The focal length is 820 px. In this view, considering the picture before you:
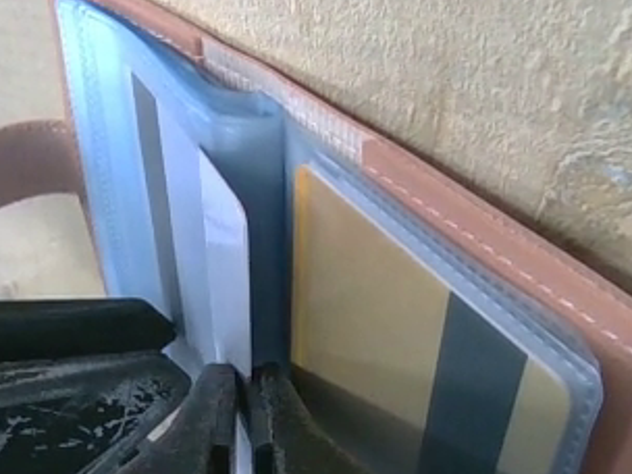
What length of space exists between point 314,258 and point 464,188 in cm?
2.9

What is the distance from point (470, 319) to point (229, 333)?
6.3 cm

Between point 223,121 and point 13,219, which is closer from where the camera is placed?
point 223,121

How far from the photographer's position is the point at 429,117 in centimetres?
10.6

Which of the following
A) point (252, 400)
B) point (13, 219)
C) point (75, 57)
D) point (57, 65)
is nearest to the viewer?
point (252, 400)

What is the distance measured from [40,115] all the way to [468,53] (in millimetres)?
155

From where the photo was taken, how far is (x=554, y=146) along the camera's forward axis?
9.3cm

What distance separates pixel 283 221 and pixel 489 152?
4.2 centimetres

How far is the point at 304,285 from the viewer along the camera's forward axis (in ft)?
0.43

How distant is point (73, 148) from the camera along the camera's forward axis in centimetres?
20.1

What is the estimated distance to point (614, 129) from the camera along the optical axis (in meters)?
0.09

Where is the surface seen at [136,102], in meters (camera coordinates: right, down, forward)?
(-0.034, -0.025, 0.153)

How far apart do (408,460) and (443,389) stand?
19 millimetres

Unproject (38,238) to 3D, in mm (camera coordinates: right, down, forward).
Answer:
(-95, 0, 272)

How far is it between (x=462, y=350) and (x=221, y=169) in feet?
0.16

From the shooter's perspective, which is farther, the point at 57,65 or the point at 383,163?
the point at 57,65

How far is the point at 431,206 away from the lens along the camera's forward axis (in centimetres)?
10.3

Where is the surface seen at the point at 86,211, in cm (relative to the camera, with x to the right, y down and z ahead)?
(-5.9, -0.7, 20.5)

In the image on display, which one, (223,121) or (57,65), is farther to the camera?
(57,65)

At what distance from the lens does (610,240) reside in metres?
0.09

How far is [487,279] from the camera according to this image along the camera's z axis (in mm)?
97

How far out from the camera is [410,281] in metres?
0.11

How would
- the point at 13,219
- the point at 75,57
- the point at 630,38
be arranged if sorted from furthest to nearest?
the point at 13,219
the point at 75,57
the point at 630,38
